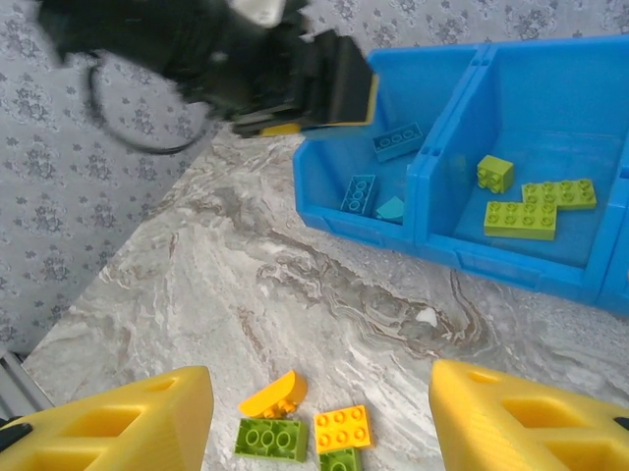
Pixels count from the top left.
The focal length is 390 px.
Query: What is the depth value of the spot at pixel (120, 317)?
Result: 549 mm
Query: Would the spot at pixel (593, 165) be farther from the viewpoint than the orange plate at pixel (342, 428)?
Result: yep
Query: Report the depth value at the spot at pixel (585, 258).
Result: 352 mm
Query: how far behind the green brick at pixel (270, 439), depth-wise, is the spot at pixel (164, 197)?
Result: 337 mm
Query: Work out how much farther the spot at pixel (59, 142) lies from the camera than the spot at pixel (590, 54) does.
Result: 232 mm
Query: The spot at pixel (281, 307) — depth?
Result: 454 mm
